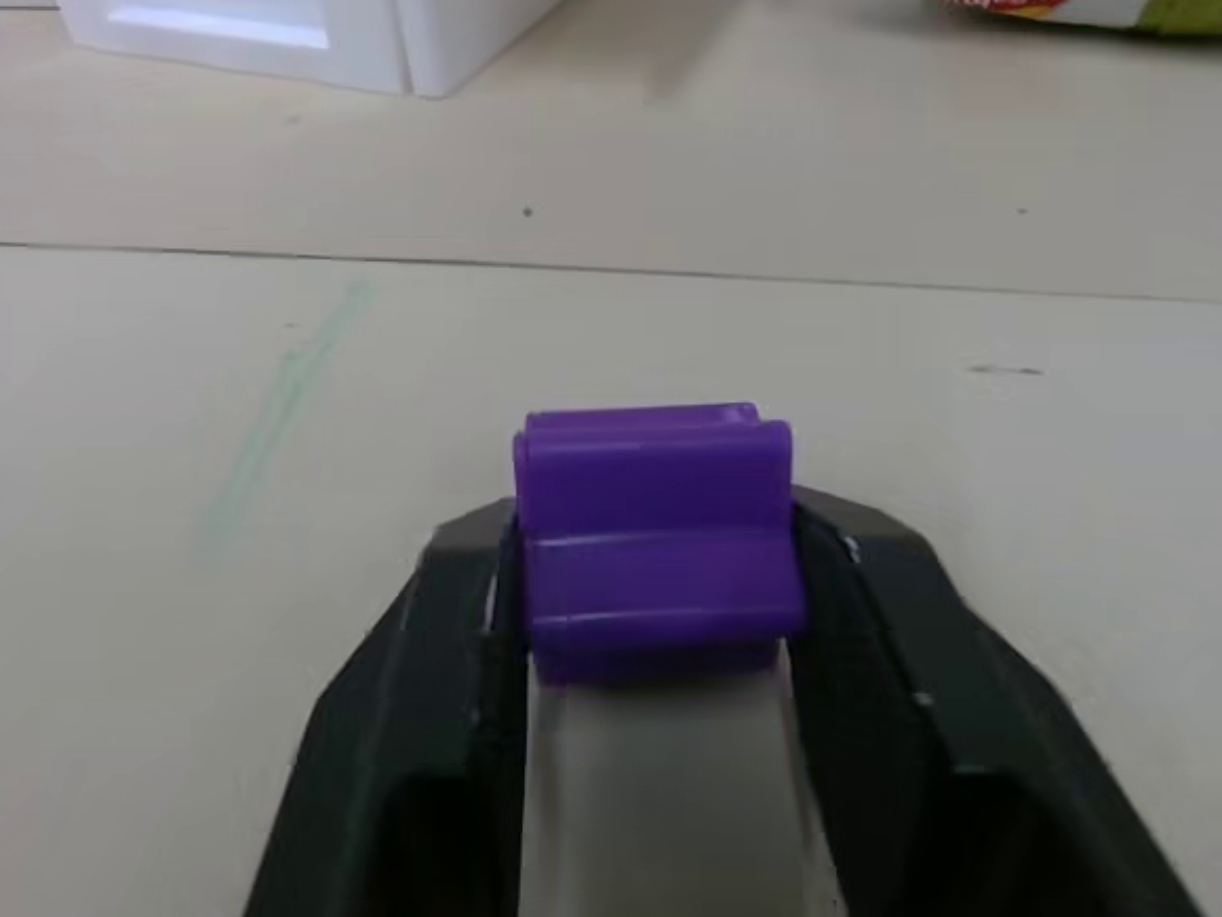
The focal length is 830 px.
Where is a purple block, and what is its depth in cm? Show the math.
Location: (662, 572)
Edge pixels: (648, 410), (671, 673)
Size in pixels = sqrt((671 - 648)**2 + (673 - 410)**2) = 264 px
Real size ~ 2.8 cm
Depth = focal length * real size / size in pixels = 830 * 2.8 / 264 = 8.8 cm
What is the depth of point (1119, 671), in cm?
10.1
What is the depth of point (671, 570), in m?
0.083
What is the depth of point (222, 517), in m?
0.124
